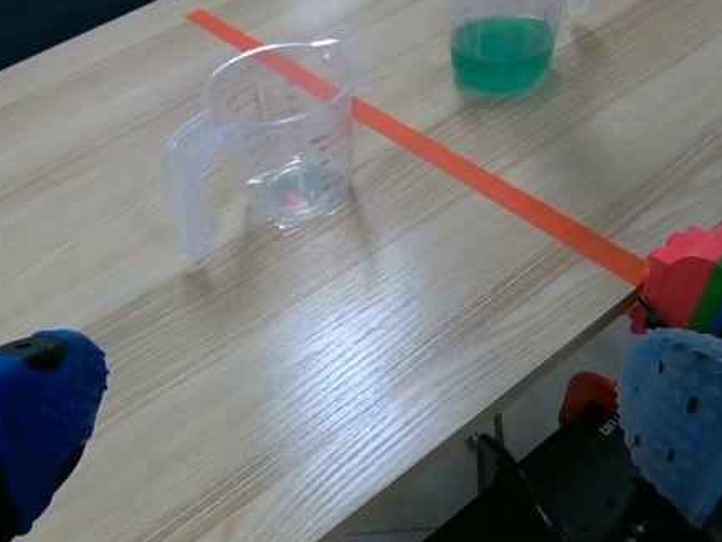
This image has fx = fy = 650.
1. From this vantage point, how far off is the coloured block @ (703, 271), in mm? No need to be exact.
Approx. 326 mm.
2. pixel (706, 380) further from lens than pixel (417, 53)
No.
3. Camera-to-pixel (451, 83) range, in mm? No need to be exact.
Approx. 537 mm.
